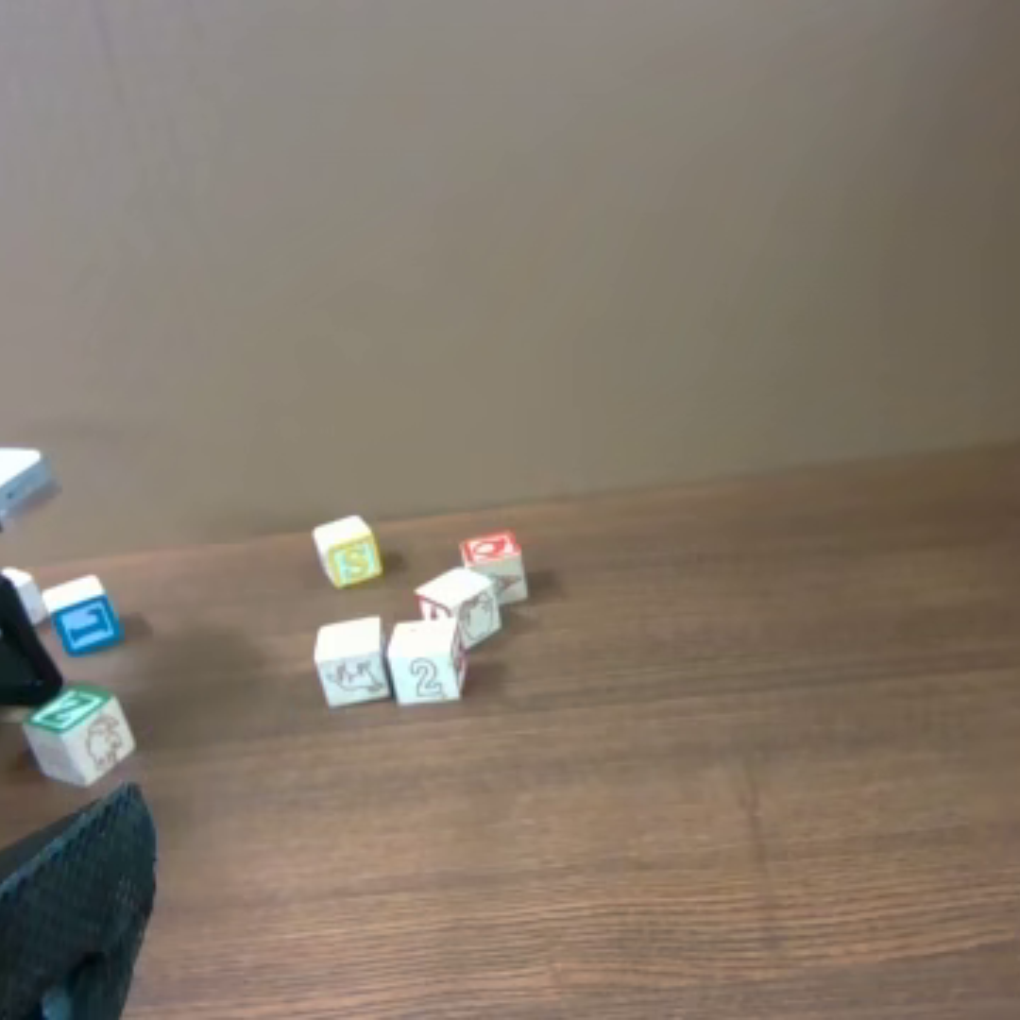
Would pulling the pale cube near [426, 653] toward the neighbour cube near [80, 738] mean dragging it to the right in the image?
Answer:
no
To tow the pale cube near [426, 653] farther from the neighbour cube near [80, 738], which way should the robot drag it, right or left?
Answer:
right
